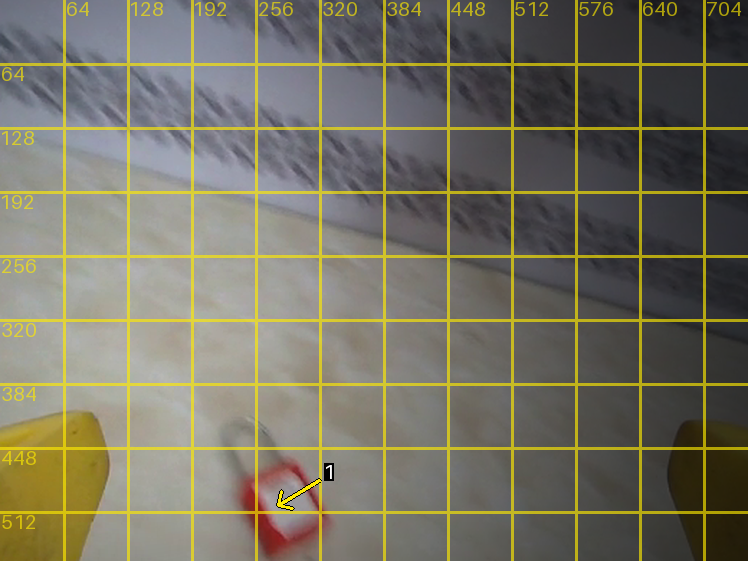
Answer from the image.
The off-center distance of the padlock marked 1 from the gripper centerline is 6.5 centimetres to the left.
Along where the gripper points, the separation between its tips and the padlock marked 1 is 16.4 centimetres.
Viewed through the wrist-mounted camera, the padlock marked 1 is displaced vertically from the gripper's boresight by 22.0 centimetres down.
